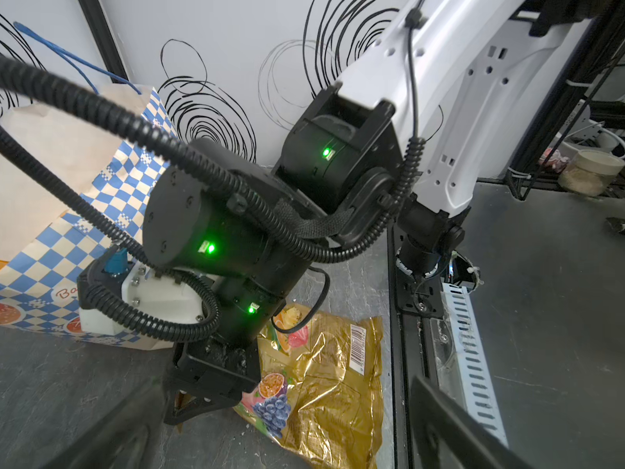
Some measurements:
[request] I wonder if the spot at pixel (212, 113) is further away from the camera than the spot at pixel (421, 341). Answer yes or no.
[reply] Yes
[request] Depth of the spot at pixel (52, 404) from the viewer, in cm? Digits only.
[reply] 31.4
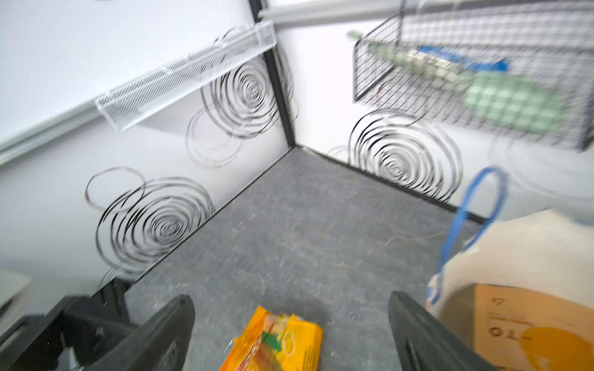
[request] I wonder if the spot at pixel (51, 197) is further away from the camera than the spot at pixel (278, 124). Answer yes or no.
[reply] No
[request] Depth of the spot at pixel (290, 259) from the viewer, in cm? Digits only.
[reply] 52.6
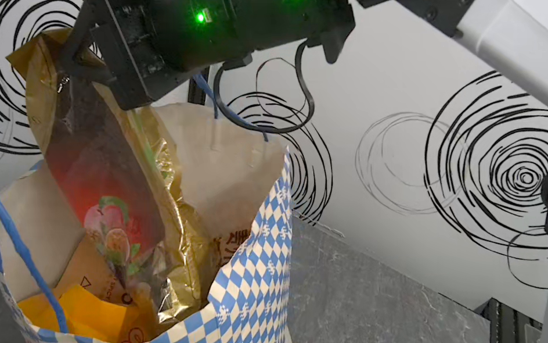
[request] I wonder if the spot at pixel (158, 214) is further away from the camera than the spot at pixel (407, 77). Answer yes or no.
[reply] No
[request] Depth of the spot at pixel (98, 204) from the viewer, in cm? Digits only.
[reply] 32.0
